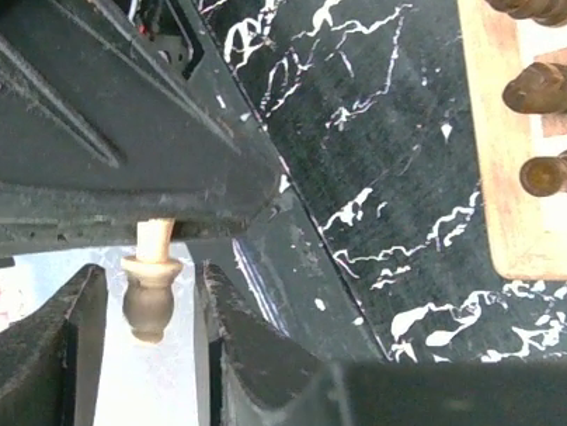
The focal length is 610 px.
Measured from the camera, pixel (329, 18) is 33.7 cm away.
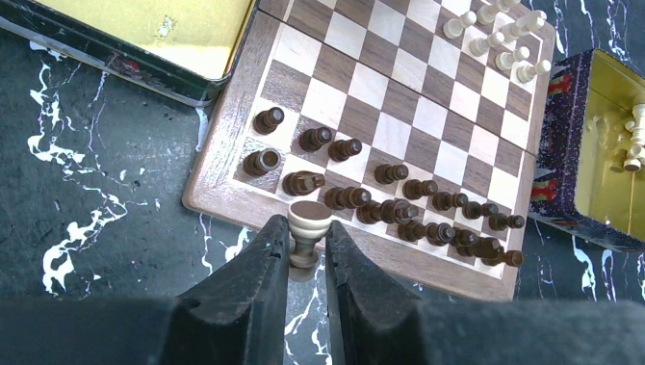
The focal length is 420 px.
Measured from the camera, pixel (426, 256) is 33.1 cm away.
